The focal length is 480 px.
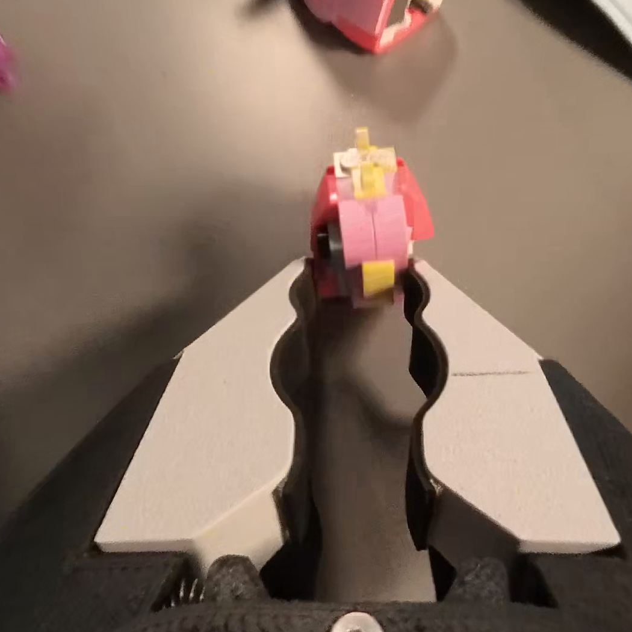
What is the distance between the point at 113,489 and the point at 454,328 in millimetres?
68

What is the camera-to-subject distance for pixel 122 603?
6.0 centimetres

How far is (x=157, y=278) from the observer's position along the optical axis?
0.159 m

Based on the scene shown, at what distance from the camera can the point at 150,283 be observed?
0.158 metres

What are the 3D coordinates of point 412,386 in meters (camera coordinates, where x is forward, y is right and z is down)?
(0.147, 0.030, 0.022)

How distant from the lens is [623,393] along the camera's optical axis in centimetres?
14.4

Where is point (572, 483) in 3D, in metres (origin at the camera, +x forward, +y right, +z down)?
(0.068, 0.038, 0.024)

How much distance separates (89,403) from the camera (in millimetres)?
148

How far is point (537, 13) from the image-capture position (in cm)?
18.8

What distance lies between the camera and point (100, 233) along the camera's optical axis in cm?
16.4

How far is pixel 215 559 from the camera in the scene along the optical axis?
0.066 m

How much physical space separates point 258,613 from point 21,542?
3.6 centimetres

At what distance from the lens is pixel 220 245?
161mm

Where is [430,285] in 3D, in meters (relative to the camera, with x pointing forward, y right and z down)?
(0.116, 0.028, -0.007)
